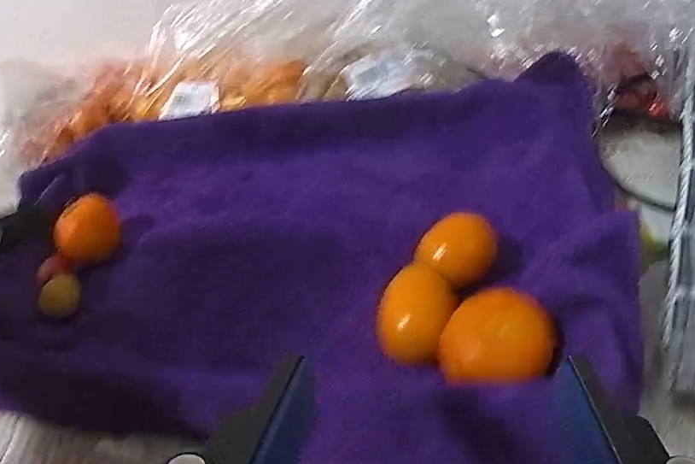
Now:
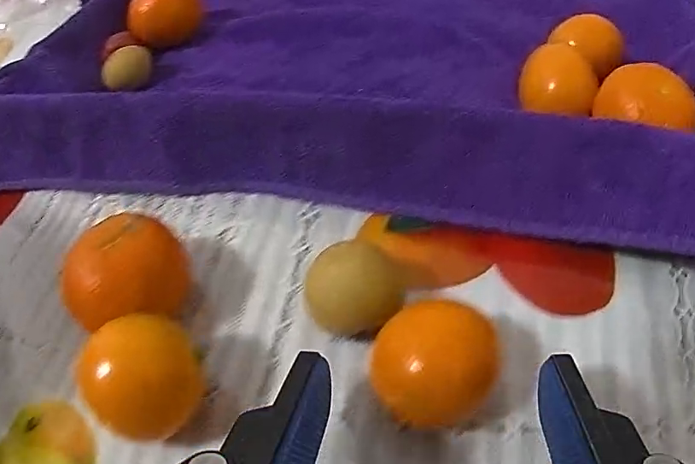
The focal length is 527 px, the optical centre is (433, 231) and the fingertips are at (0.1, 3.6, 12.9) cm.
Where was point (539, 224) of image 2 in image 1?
out of view
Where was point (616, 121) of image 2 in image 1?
[453, 373]
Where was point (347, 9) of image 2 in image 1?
[246, 213]
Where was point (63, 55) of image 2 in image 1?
[5, 285]
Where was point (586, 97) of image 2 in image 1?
[432, 337]
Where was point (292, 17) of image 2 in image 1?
[198, 228]
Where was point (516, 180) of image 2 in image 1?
[365, 435]
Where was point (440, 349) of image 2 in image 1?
out of view
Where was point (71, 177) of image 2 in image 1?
[26, 409]
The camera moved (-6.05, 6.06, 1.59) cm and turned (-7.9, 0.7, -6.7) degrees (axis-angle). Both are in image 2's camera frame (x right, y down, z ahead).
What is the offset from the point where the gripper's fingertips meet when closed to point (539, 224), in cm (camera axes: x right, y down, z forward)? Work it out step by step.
In image 1: out of view, so can't triangulate
Depth by eye ~ 16.1 cm
Right of the camera = (x - centre x) * depth / focal length = (539 - 433) * 16.1 / 527 = 3.2 cm
Down from the camera = (y - centre y) * depth / focal length = (224 - 231) * 16.1 / 527 = -0.2 cm
From the fingertips = (right, down, depth) - fingertips = (3.2, -0.2, 16.1) - (0.1, 3.6, 12.9) = (3.1, -3.8, 3.2) cm
Is that point where the fingertips would close? no
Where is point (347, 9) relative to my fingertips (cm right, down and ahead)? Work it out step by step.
In image 1: (246, 213)
Lens distortion: too large to triangulate
Depth by eye ~ 26.8 cm
Right of the camera ~ -4.8 cm
Down from the camera ~ -12.2 cm
From the fingertips = (right, down, depth) - fingertips = (-4.8, -12.2, 26.8) - (0.1, 3.6, 12.9) = (-4.9, -15.8, 13.9) cm
Is that point where the fingertips would close? no
